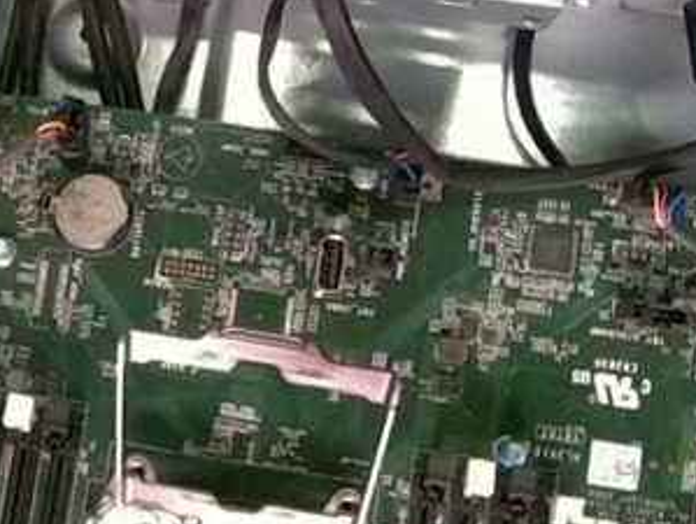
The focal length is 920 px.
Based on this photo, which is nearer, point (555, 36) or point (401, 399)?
point (401, 399)

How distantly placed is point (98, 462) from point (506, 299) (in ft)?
0.380

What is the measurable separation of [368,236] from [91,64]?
0.309 ft

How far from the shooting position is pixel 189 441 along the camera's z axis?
0.786 feet

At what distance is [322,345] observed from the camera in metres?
0.246

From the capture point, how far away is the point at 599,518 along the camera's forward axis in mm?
245

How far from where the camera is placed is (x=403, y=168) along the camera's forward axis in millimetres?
232

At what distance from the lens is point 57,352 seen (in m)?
0.240

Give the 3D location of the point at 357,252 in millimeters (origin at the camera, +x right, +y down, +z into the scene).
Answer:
(2, -3, 249)

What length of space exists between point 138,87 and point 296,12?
0.167 ft

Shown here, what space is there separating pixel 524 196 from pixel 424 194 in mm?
27

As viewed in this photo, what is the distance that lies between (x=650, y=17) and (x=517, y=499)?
0.144 m

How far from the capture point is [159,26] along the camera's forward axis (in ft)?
0.883

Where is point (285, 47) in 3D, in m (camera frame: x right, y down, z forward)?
(-0.018, -0.061, 0.263)

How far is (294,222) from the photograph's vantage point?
0.814 feet

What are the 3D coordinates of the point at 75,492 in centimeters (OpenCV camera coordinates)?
(-7.2, 6.1, 23.5)

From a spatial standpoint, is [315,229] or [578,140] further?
[578,140]

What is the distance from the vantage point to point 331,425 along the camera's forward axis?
0.243 m

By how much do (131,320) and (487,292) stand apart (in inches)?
3.74

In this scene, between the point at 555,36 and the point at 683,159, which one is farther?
the point at 555,36

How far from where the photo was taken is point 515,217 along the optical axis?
0.828 ft
